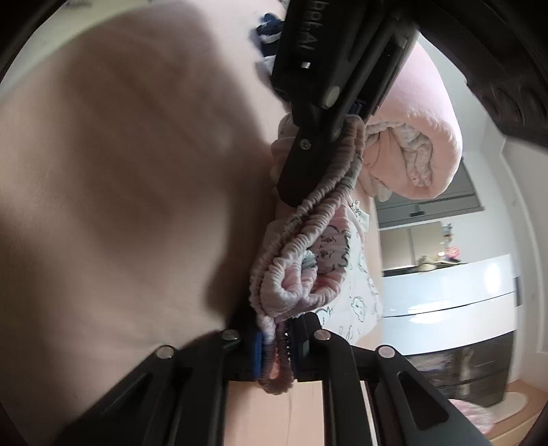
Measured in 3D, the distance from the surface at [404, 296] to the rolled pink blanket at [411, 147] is 137.5 centimetres.
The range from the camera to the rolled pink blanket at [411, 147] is 42.6 centimetres.
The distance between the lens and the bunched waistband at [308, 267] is 9.0 centimetres.
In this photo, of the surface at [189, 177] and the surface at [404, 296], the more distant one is the surface at [404, 296].
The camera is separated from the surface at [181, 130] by 7.7 centimetres.
